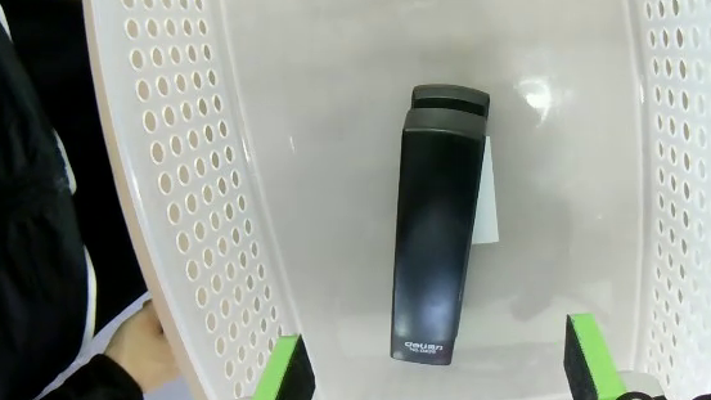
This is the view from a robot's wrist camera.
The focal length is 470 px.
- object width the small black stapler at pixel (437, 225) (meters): 0.03
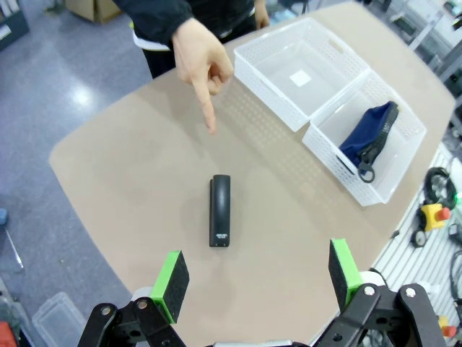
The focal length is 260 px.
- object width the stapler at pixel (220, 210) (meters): 0.03
